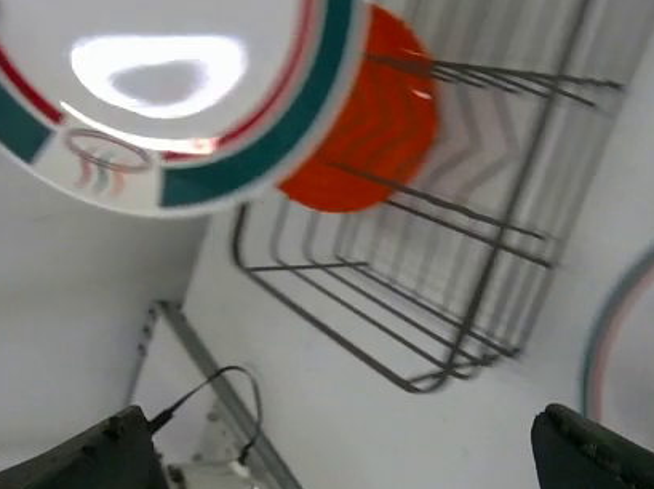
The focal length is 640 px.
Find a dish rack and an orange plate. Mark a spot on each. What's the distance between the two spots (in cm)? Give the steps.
Dish rack: pixel (427, 283), depth ≈ 47.0 cm
Orange plate: pixel (381, 136), depth ≈ 47.8 cm
Difference in the image plane ≈ 11.6 cm
Depth difference = 47.8 − 47.0 = 0.8 cm
Total distance = √(difference in the image plane² + depth difference²) = √(11.6² + 0.8²) = 11.6 cm
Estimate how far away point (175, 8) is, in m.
0.268
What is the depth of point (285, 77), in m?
0.265
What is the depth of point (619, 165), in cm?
35.8
